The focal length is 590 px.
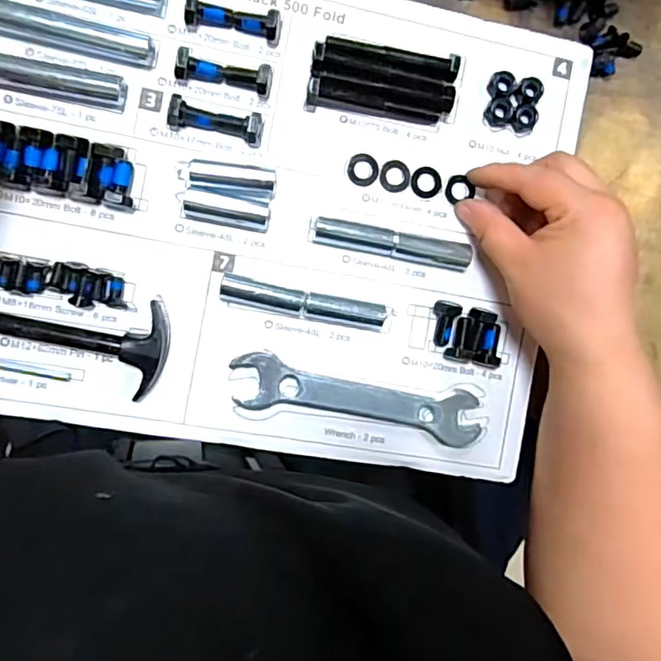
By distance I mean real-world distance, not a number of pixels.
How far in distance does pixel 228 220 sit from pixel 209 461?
13.6cm

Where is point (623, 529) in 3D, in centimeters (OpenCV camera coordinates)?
(15.1, 10.1, 30.8)

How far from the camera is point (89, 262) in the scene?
1.089ft

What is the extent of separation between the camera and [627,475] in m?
0.304

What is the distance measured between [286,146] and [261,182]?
1.01 inches

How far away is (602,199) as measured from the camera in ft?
0.967

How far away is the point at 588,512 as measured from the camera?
317mm

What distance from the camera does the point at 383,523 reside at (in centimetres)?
26.1

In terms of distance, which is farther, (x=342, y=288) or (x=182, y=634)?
(x=342, y=288)

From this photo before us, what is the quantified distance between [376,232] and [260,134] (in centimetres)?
8.8

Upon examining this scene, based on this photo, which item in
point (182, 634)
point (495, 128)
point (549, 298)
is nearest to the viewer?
point (182, 634)

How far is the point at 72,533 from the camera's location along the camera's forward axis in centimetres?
20.3

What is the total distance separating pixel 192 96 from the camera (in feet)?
1.074

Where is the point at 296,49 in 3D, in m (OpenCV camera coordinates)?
(-0.020, -0.165, 0.332)

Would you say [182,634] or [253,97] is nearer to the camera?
[182,634]

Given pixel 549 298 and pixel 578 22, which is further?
pixel 578 22

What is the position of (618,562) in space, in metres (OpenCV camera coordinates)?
(0.149, 0.119, 0.311)

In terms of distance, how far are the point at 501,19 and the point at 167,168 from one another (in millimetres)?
226

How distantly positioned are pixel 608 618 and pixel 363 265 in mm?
228

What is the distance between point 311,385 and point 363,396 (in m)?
0.032

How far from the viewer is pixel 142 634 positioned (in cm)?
17.9

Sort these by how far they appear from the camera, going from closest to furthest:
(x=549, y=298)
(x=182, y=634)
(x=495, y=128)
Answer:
(x=182, y=634) → (x=549, y=298) → (x=495, y=128)

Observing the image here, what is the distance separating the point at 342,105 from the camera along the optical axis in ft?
1.092
